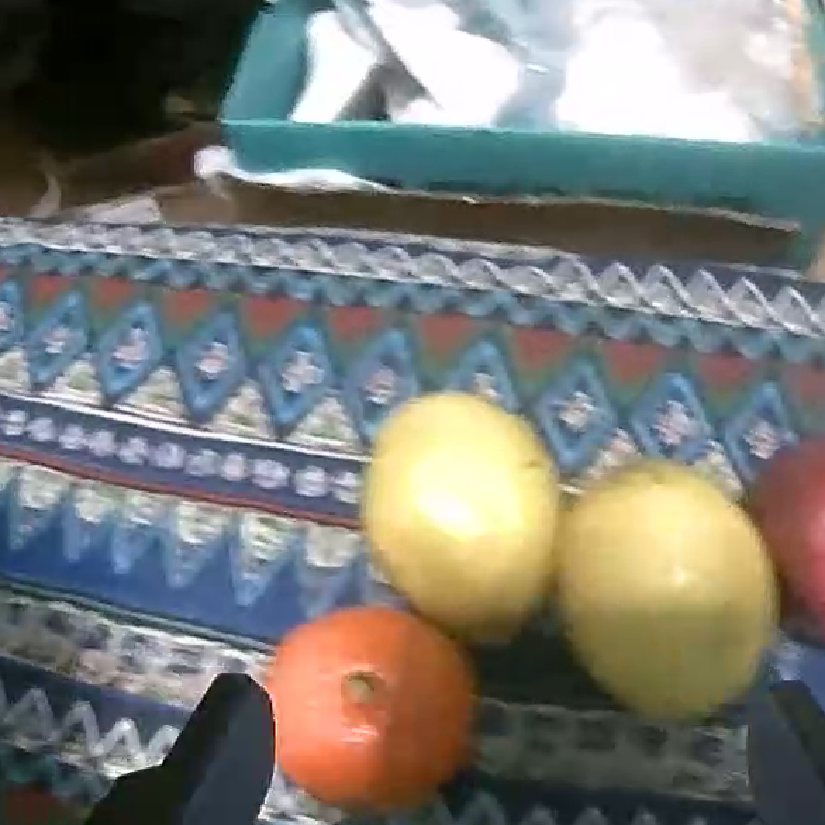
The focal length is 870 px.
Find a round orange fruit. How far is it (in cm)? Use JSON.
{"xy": [375, 710], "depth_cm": 23.0}
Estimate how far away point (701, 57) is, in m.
0.436
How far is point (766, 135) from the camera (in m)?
0.433
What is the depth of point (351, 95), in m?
0.485
